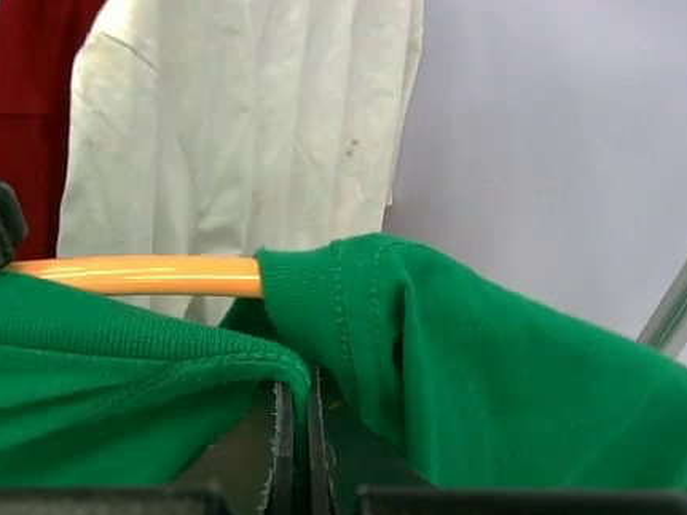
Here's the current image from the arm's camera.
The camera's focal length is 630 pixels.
Between the spot at pixel (x=502, y=402) and the spot at pixel (x=338, y=424), the one that lies farther from the camera is the spot at pixel (x=502, y=402).
Between the spot at pixel (x=604, y=31) and the spot at pixel (x=327, y=479), the one that lies farther from the camera is the spot at pixel (x=604, y=31).
Between the spot at pixel (x=651, y=496) and the spot at pixel (x=590, y=429), the one that lies farther from the camera is the spot at pixel (x=590, y=429).
